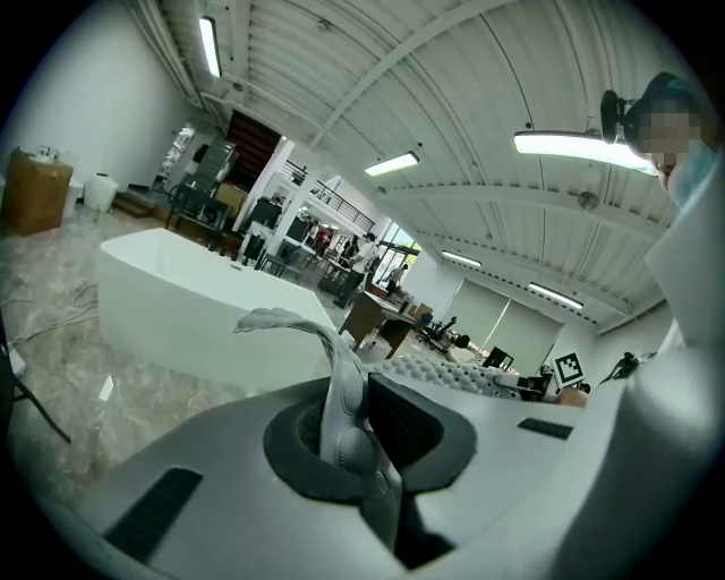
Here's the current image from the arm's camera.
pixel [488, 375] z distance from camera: 305 millimeters.
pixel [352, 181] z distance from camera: 3569 millimeters.
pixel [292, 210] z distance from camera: 3163 millimeters.
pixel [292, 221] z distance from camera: 3241 millimeters.
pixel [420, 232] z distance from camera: 4802 millimeters.
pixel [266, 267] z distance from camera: 3183 millimeters.
